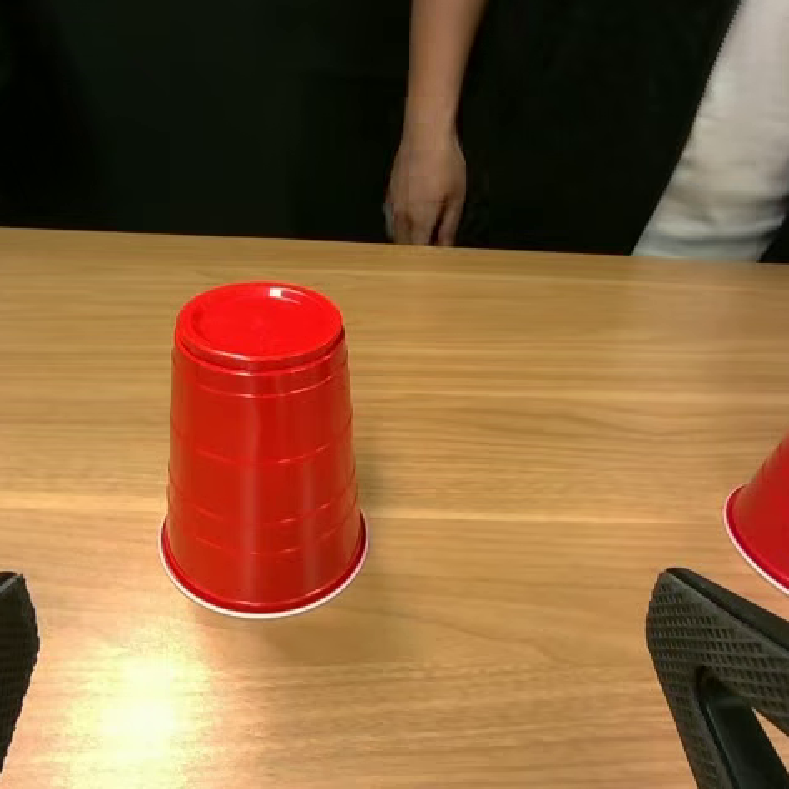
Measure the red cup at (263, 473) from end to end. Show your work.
True size ≈ 13.5 cm
Edges: (263, 283), (263, 616)
Size in pixels = 616 − 283 = 333 px
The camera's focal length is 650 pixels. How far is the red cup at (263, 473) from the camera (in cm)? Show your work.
Depth = focal length × true size ÷ size in pixels = 650 × 13.5 ÷ 333 = 26.4 cm
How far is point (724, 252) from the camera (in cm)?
68.0
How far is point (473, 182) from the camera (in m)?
0.653
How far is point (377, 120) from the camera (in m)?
0.652
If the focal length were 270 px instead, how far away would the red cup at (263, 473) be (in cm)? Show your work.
Depth = focal length × true size ÷ size in pixels = 270 × 13.5 ÷ 333 = 10.9 cm
